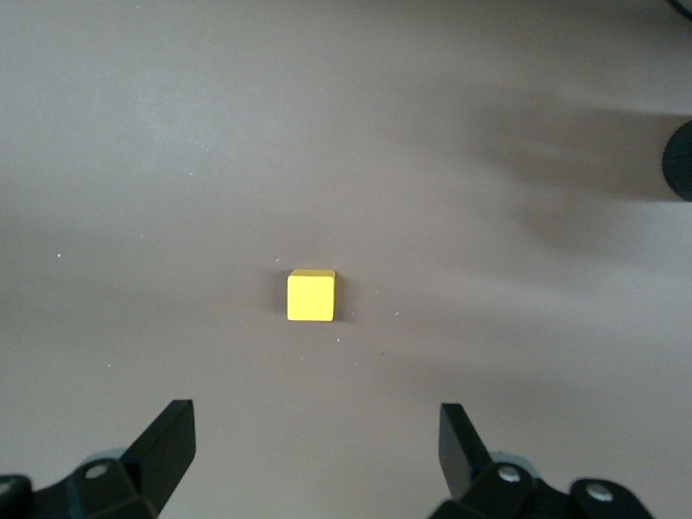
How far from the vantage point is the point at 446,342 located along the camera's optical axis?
19.95 inches

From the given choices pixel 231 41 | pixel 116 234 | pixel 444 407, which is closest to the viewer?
pixel 444 407

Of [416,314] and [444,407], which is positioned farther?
[416,314]

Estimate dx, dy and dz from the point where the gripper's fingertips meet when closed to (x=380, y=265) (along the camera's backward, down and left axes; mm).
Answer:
(-331, -55, -48)

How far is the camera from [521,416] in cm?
51.8

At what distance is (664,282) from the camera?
49.1 cm

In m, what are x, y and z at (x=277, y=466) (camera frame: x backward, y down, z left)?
(-0.535, 0.264, 0.092)

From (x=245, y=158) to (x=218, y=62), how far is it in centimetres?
11.0

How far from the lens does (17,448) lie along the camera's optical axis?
1.769ft

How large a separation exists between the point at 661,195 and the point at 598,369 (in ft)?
0.713

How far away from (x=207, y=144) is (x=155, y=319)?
0.221m

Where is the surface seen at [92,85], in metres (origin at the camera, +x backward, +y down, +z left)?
(-0.474, -0.200, 0.293)

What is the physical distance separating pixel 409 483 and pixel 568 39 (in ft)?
1.839

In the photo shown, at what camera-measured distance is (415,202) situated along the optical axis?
1.588ft

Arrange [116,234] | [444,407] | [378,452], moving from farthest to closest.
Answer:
[378,452], [116,234], [444,407]

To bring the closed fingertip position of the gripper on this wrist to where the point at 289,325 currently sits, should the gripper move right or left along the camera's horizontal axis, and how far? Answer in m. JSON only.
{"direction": "left", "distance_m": 0.061}

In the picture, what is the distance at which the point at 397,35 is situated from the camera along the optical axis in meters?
0.459

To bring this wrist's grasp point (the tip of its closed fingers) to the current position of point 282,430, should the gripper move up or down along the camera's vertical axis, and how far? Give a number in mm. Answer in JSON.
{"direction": "down", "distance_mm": 155}

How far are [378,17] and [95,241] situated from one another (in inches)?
16.48

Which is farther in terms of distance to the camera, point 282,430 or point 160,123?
point 282,430

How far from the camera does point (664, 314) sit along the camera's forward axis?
0.496 metres

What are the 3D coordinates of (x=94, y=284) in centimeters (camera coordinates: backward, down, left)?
(-50.6, 2.9, 31.0)

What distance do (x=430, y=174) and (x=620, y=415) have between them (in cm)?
38.2

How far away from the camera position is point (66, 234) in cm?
49.8

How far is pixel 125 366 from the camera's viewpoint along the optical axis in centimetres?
52.0

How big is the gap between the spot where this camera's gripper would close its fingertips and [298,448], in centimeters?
41.1
